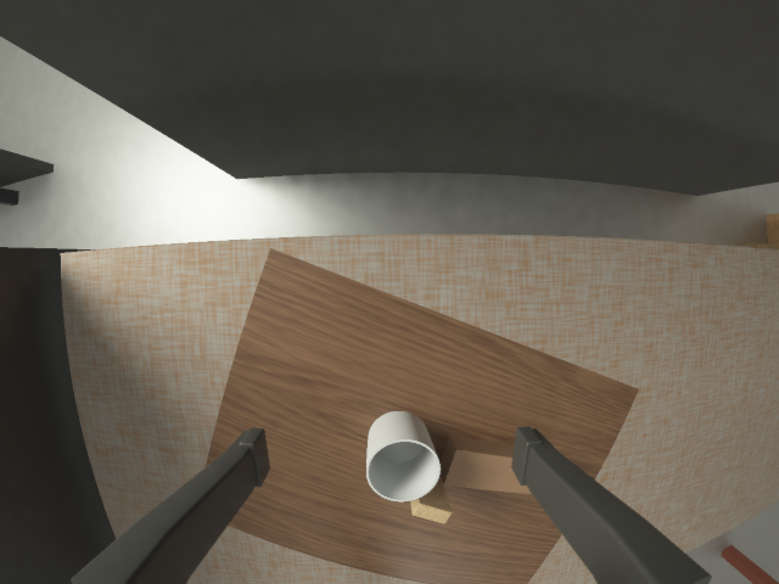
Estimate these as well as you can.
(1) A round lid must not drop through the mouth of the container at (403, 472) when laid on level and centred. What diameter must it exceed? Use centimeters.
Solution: 7.1 centimetres
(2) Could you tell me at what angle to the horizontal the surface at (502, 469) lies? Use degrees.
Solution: 0°
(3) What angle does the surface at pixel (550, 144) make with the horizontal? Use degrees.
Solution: 90°
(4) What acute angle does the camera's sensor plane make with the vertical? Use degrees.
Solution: 85°
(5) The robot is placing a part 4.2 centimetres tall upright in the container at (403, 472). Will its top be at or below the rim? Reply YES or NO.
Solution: YES
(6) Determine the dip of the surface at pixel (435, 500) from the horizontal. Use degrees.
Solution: 90°
